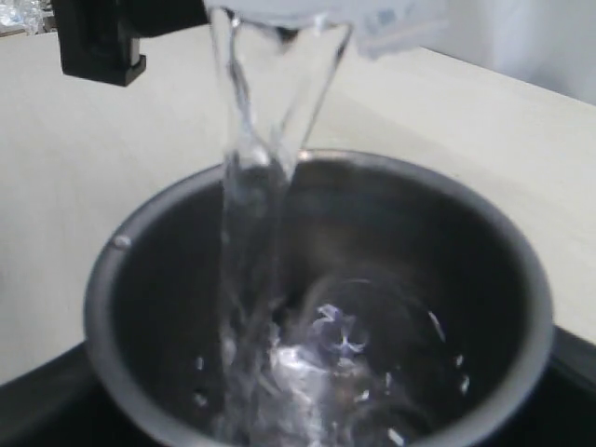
Am I right that the spot at pixel <40, 178> is closer to the camera than the spot at pixel <57, 68>, or not? (yes/no) yes
Tell me the distance between the camera and the spot at pixel <338, 108>. 32.0 centimetres
Depth reading at the spot at pixel <224, 131>? 28.9 centimetres
